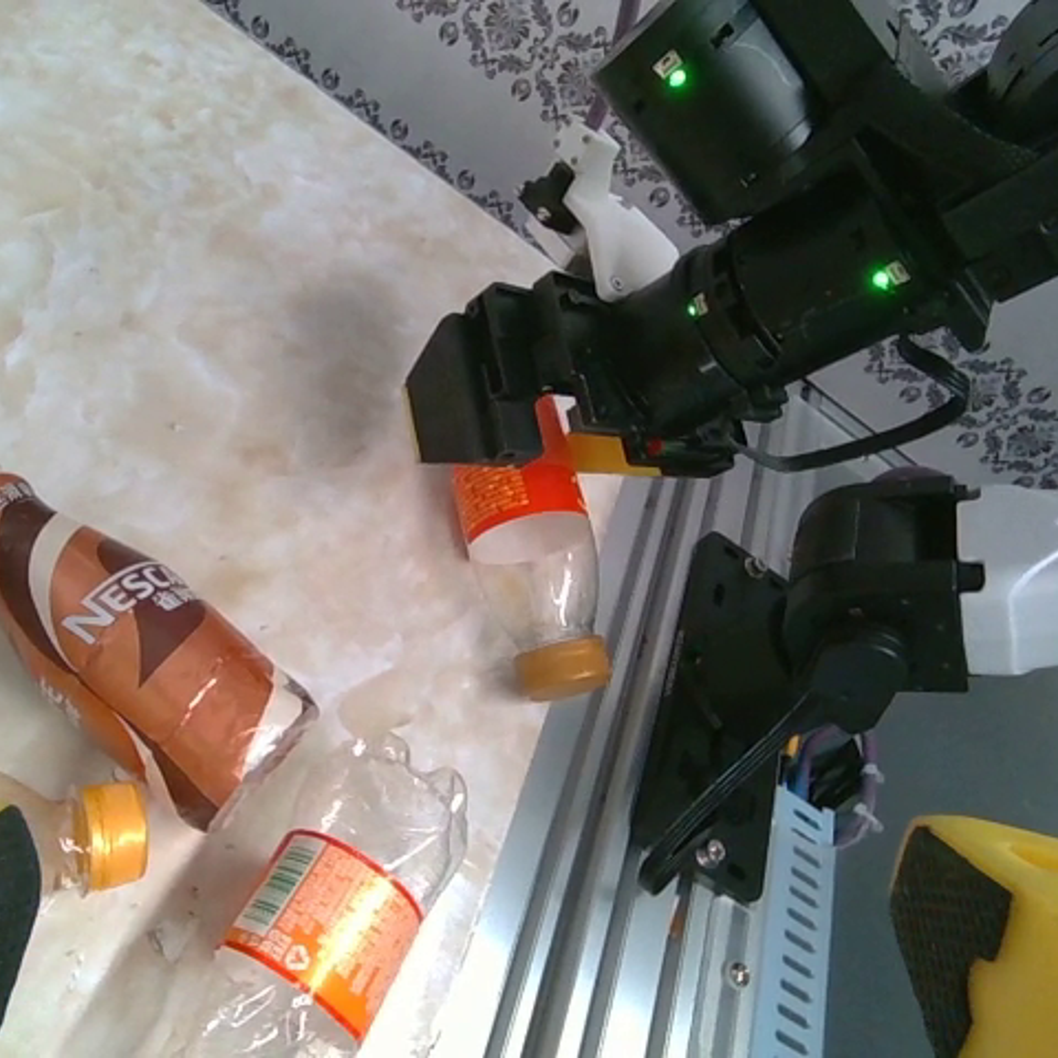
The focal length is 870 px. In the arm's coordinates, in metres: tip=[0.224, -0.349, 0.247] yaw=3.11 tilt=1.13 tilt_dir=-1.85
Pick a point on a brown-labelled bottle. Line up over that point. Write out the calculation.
Brown-labelled bottle: pixel (146, 666)
Spot straight below the gripper: (102, 1034)
Offset right in the picture ≈ -0.019 m, ignoring height (the point only appears right of the landing spot because of the viewpoint)
Offset up in the picture ≈ 0.092 m
Picture right, in the arm's axes = (cos(yaw), sin(yaw)) = (cos(3.11), sin(3.11)) = (-1.000, 0.032)
Picture up, in the arm's axes = (-sin(yaw), cos(yaw)) = (-0.032, -1.000)
Move = offset right × picture right + offset up × picture up = -0.019 × (-1.000, 0.032) + 0.092 × (-0.032, -1.000) = (0.016, -0.093) m
Goal = tip + move = (0.224, -0.349) + (0.016, -0.093) = (0.240, -0.442) m
Length of the move = √(0.016² + (-0.093)²) = 0.094 m
Lined up before moving (within 0.02 m)? 0.094 ≥ 0.02, so no
